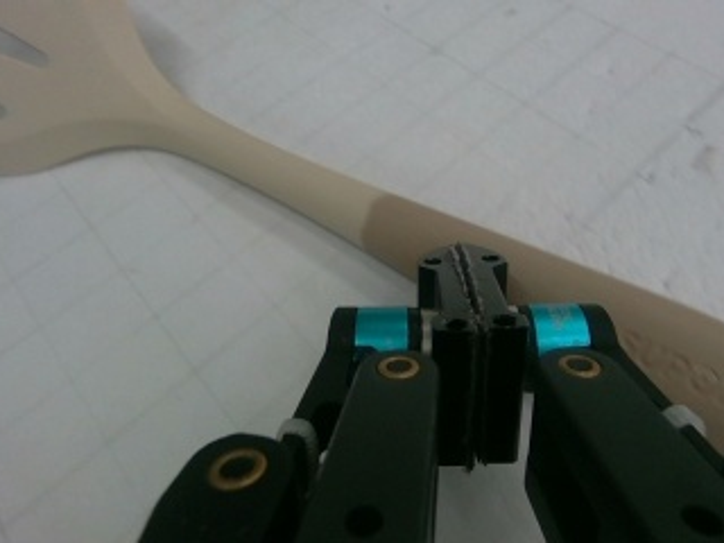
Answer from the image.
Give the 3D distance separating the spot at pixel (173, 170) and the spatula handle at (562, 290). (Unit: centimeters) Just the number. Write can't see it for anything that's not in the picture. 11.8
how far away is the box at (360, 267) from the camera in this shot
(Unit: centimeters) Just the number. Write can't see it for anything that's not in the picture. can't see it
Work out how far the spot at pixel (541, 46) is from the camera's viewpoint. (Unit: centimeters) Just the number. 15.6
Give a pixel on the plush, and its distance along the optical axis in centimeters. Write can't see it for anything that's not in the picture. can't see it
